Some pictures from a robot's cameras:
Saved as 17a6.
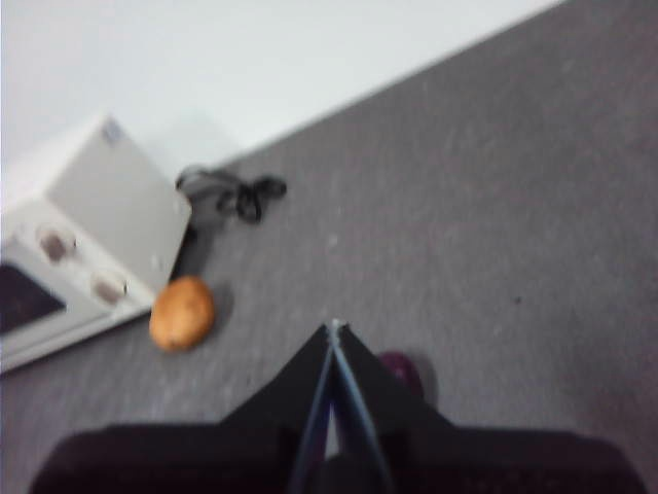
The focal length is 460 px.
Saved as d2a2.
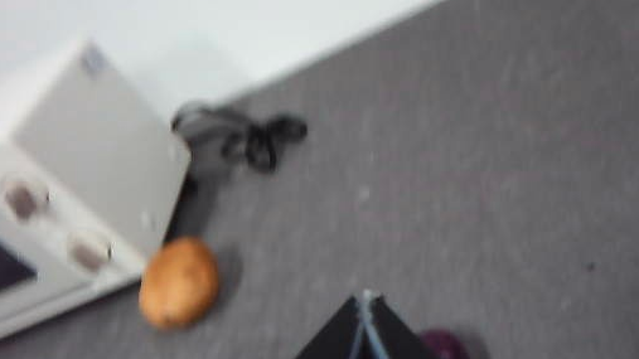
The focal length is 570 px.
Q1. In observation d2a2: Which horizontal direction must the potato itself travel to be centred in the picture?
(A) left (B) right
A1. B

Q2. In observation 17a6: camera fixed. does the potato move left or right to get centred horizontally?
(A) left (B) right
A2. B

